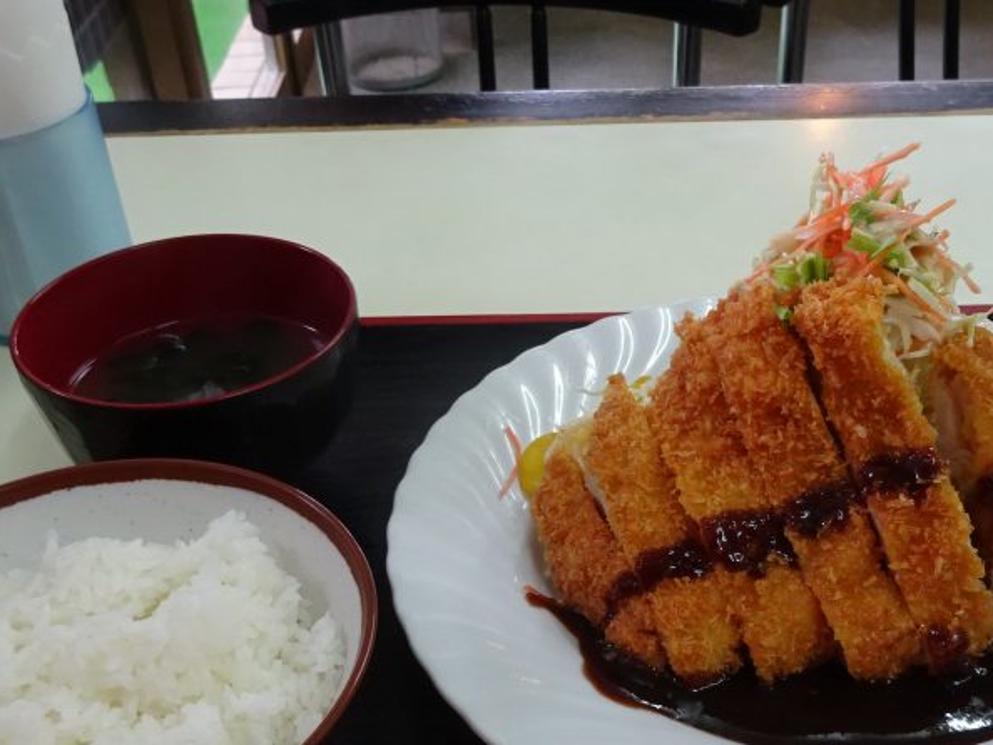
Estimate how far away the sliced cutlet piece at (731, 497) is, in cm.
40.9
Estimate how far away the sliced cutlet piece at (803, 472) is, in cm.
40.8
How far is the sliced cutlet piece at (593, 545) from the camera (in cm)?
41.6
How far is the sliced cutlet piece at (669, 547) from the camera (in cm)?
41.3
